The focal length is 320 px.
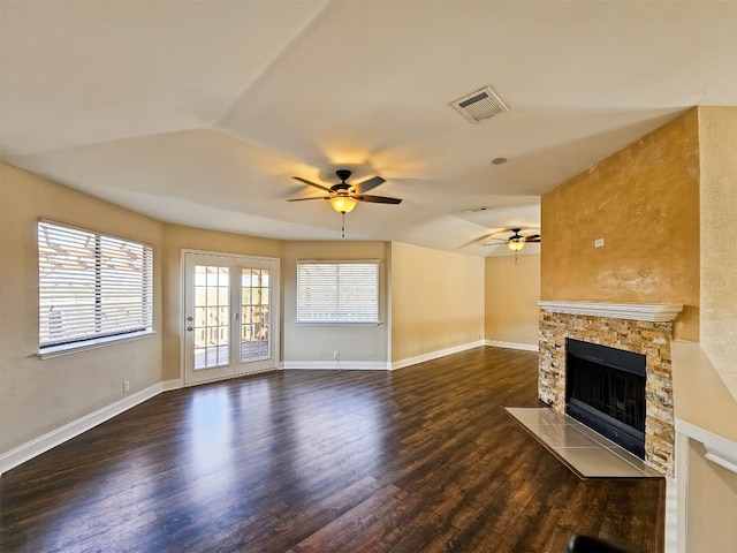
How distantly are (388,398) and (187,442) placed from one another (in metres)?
2.52

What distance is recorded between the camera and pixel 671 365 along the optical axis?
2.42 metres

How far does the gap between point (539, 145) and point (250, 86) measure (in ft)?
7.51

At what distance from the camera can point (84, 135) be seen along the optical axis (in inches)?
94.0

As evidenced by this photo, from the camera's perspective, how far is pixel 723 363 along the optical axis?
2.16m

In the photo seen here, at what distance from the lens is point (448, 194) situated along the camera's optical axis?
4066mm

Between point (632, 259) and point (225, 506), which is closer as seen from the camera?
point (225, 506)

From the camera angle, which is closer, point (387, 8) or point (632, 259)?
point (387, 8)

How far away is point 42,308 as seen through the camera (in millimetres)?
3066

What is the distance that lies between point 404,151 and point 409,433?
2839 mm

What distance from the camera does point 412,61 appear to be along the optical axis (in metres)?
1.71

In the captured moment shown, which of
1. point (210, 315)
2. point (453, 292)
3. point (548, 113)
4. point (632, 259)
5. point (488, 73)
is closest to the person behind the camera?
point (488, 73)

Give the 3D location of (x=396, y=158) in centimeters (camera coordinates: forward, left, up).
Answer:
(294, -26, 108)

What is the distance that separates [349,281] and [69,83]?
4.95 meters

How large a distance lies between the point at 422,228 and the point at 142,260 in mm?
4436

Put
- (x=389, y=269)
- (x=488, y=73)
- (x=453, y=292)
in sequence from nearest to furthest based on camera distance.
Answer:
(x=488, y=73) → (x=389, y=269) → (x=453, y=292)

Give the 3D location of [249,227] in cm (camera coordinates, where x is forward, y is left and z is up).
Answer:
(527, 194, 80)

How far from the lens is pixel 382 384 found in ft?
17.4

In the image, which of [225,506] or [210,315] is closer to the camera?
[225,506]

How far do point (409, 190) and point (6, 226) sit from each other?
3.80 meters

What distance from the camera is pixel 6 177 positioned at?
274cm

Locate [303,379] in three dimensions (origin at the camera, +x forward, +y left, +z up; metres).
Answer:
(5.54, 1.12, -1.77)

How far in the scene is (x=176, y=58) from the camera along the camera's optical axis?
1651 millimetres
